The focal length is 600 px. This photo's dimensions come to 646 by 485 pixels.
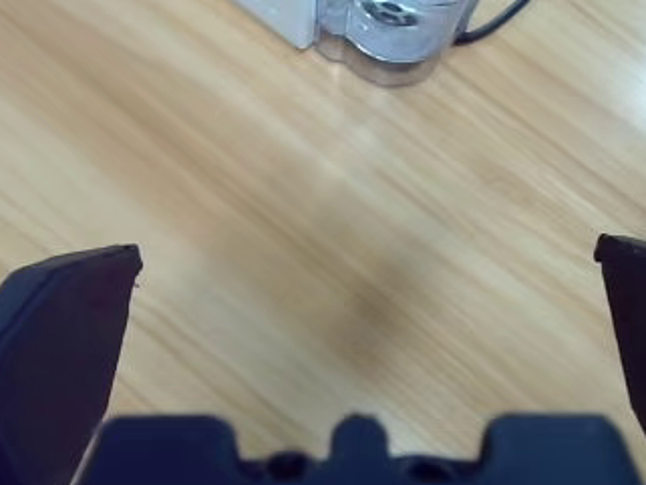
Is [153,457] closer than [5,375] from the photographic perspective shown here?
Yes

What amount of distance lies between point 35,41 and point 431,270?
0.26 m

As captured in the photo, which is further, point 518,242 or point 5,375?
point 518,242

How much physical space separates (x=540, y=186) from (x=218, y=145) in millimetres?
189

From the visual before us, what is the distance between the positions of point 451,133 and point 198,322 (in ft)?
0.60

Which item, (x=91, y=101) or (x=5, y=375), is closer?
(x=5, y=375)

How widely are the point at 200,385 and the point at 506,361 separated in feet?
0.54

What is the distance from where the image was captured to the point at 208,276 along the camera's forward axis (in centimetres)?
32.6

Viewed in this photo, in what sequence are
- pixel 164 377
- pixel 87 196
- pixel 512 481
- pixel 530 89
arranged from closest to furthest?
pixel 512 481 < pixel 164 377 < pixel 87 196 < pixel 530 89

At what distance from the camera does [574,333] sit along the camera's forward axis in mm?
324

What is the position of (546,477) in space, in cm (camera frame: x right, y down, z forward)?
(2.1, 2.2, 5.4)

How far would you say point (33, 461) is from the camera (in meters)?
0.09

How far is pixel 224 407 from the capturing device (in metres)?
0.31

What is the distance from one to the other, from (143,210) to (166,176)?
0.02 metres

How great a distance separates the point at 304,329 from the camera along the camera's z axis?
319mm

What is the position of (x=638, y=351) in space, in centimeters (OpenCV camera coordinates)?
(5.7, 2.0, 10.4)

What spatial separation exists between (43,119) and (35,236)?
0.07m

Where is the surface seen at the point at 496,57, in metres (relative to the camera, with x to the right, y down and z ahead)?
(0.108, -0.115, 0.374)

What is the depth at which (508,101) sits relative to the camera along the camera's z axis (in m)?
0.36

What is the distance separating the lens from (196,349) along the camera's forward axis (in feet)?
1.03

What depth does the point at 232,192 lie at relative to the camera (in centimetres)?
34.1

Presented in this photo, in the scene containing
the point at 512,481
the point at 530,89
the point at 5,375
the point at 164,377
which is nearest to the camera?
the point at 512,481

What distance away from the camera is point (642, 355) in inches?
4.01
